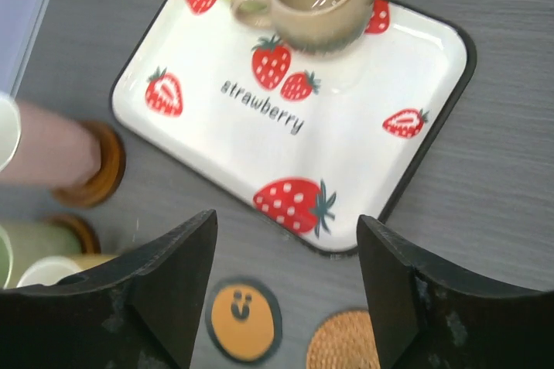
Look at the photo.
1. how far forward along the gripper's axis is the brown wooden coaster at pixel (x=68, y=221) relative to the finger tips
13.5 cm along the approach axis.
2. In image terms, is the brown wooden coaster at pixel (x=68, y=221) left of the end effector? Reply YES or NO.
YES
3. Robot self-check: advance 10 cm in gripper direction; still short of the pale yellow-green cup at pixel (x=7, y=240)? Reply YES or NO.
NO
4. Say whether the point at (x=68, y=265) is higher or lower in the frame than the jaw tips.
The point at (x=68, y=265) is lower in the frame.
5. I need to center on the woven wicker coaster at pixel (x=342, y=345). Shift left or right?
Right!
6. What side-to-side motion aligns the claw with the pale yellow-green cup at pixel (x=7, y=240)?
I'd say 26.1 cm left.
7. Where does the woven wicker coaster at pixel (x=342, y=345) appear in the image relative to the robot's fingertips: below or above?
In the image, the woven wicker coaster at pixel (x=342, y=345) is below the robot's fingertips.
